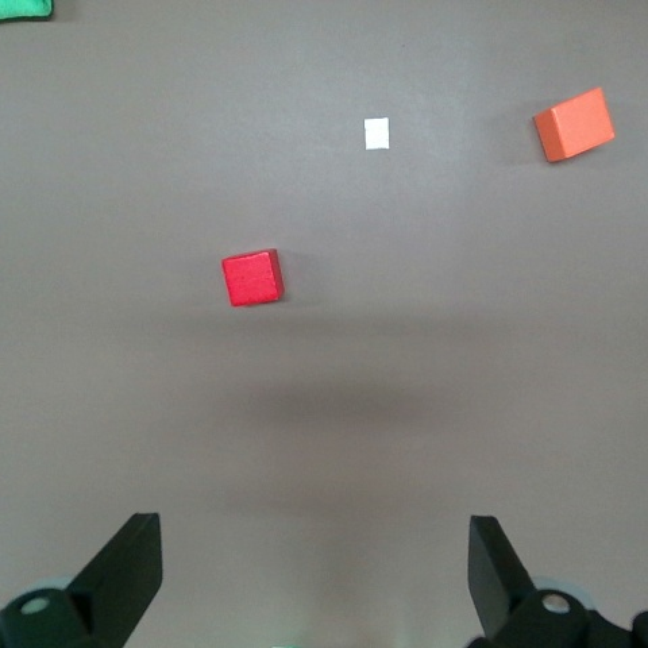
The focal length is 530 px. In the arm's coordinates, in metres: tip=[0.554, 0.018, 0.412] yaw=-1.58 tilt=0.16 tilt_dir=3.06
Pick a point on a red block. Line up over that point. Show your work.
Red block: pixel (254, 277)
Where the gripper would land: (344, 291)
Error right in the image: about -0.089 m
Error up in the image: about 0.023 m
Image right, in the arm's axes = (cos(yaw), sin(yaw)) = (cos(-1.58), sin(-1.58)) = (-0.009, -1.000)
Image up, in the arm's axes = (-sin(yaw), cos(yaw)) = (1.000, -0.009)
Move = error right * image right + error up * image up = -0.089 * (-0.009, -1.000) + 0.023 * (1.000, -0.009) = (0.024, 0.089) m
Goal = tip + move = (0.554, 0.018) + (0.024, 0.089) = (0.578, 0.107) m
Length of the move = sqrt(0.024^2 + 0.089^2) = 0.092 m
Lined up already (within 0.02 m)? 0.092 >= 0.02, so no
